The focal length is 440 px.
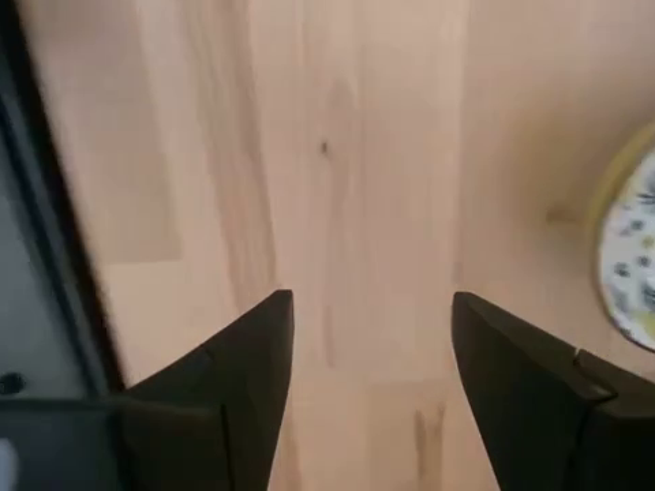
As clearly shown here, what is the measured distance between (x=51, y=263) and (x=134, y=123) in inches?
3.45

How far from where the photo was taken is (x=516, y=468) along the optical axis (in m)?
0.077

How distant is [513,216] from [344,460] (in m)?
0.193

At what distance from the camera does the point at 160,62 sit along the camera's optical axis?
200 millimetres

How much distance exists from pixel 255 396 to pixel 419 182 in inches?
6.88

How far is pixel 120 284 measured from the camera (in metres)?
0.244

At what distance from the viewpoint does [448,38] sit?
0.199 m

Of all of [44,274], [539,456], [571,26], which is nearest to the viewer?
[539,456]

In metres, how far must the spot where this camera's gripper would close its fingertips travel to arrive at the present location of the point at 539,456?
0.047

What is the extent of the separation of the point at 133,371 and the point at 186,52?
18.3 cm

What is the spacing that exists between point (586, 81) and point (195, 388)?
0.737 ft

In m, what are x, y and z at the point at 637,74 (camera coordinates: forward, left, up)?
(0.207, -0.147, 0.081)

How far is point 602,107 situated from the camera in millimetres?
212

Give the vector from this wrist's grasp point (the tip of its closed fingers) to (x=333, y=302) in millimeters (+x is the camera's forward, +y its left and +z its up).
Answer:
(143, 9, -13)

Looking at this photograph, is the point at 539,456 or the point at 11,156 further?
the point at 11,156

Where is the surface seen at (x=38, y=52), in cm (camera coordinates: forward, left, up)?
(19.8, 12.8, 8.5)

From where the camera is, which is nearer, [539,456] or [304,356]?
[539,456]

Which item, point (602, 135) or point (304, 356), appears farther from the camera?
point (304, 356)

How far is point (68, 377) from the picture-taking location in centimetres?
26.1

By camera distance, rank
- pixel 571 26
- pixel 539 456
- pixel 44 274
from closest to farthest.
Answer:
pixel 539 456 → pixel 571 26 → pixel 44 274

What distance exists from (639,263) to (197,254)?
0.749ft

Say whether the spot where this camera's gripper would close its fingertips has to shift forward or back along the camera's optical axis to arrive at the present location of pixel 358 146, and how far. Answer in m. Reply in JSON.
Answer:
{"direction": "forward", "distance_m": 0.110}

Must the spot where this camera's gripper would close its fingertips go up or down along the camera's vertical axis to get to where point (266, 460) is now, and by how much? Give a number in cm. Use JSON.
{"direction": "down", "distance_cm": 2.0}

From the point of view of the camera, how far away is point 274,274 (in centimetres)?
24.5

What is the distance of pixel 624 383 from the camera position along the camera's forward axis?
63 mm

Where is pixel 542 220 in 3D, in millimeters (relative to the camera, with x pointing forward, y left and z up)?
(238, -116, 14)

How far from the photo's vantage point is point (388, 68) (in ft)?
0.670
